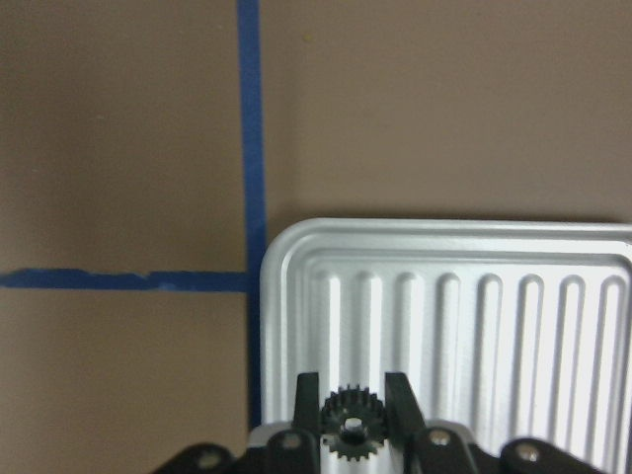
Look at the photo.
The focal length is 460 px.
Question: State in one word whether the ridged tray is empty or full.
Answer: Empty

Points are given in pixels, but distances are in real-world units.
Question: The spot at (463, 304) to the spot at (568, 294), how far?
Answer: 60 mm

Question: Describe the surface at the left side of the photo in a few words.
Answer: Plain brown surface with blue tape lines

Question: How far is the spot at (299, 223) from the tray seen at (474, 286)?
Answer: 104 mm

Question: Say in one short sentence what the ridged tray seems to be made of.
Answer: The ridged tray seems to be made of silvery metal.

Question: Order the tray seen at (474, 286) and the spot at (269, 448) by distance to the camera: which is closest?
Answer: the spot at (269, 448)

